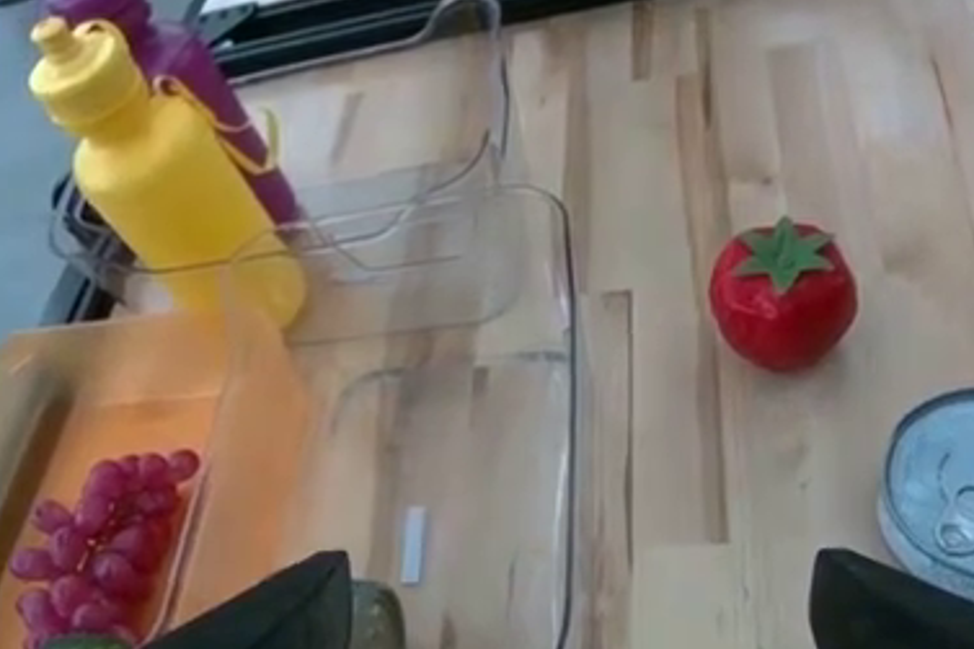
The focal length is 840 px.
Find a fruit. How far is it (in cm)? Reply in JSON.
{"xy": [781, 280], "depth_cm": 36.8}
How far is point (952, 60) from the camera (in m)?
0.496
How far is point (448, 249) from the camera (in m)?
0.521
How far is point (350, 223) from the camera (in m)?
0.552
